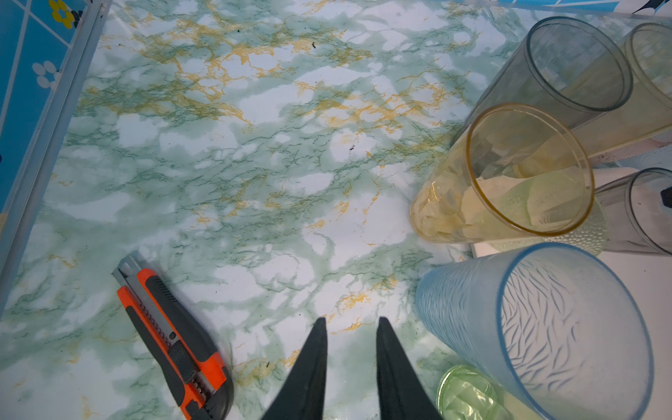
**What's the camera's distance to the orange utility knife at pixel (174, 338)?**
I'd say 207 mm.

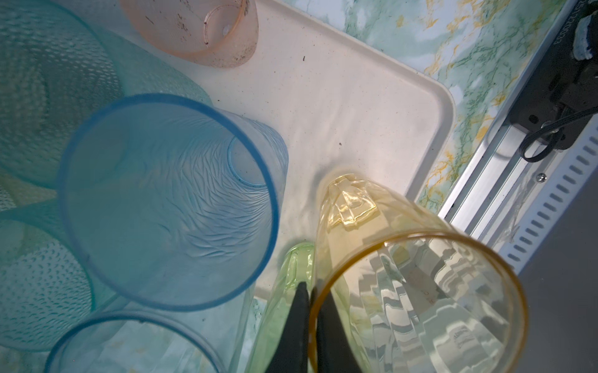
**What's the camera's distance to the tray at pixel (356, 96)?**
I'd say 205 mm.

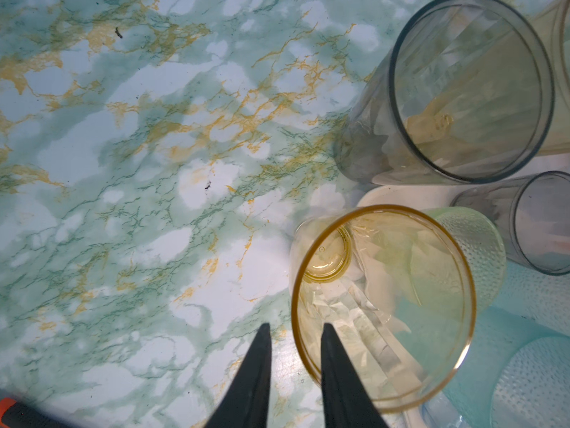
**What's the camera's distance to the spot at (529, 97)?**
I'd say 111 mm.

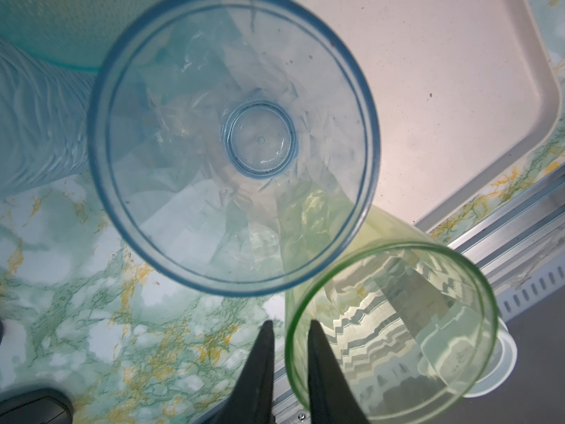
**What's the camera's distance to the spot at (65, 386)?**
I'd say 275 mm.

